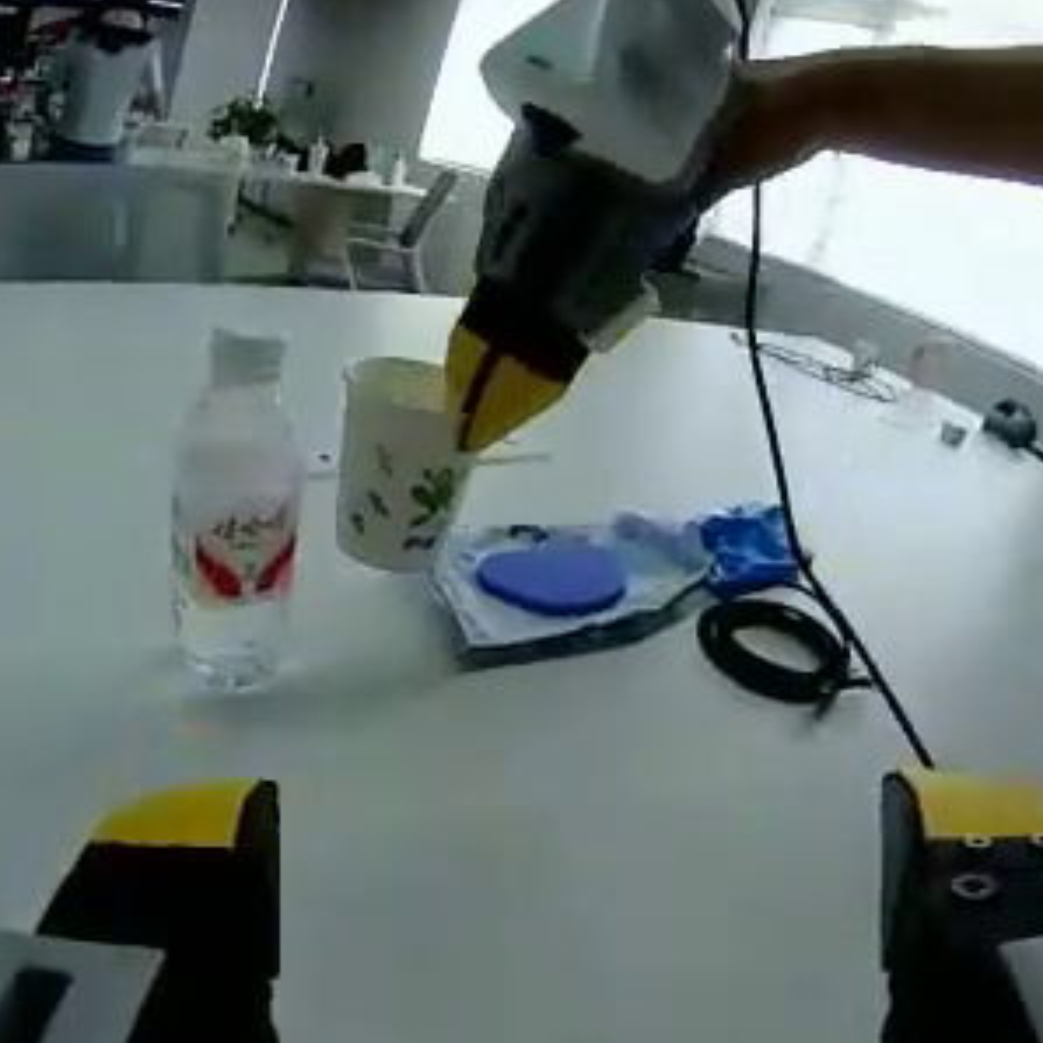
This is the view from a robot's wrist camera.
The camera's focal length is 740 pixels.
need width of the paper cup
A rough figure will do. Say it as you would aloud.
six centimetres

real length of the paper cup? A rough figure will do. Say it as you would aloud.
ten centimetres

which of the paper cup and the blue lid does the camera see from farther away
the blue lid

